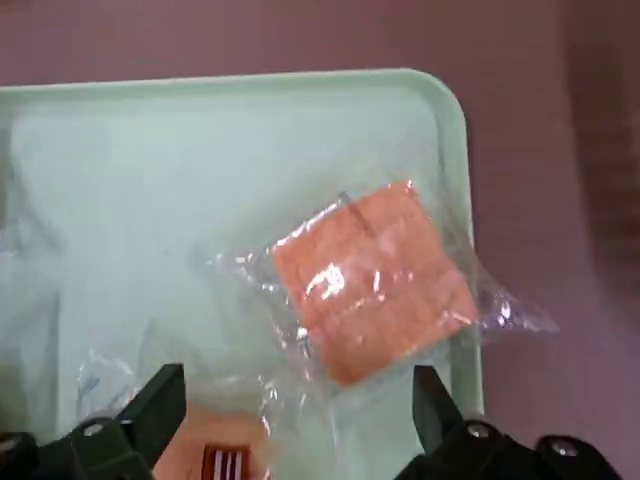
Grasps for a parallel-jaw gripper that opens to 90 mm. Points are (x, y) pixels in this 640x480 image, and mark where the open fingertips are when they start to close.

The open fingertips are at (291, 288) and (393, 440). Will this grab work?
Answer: No

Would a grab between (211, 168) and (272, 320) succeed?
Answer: No

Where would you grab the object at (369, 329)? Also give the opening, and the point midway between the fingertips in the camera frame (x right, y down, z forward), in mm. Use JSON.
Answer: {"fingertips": [[285, 321], [445, 239]], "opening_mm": 90, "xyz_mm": [22, 17, 195]}

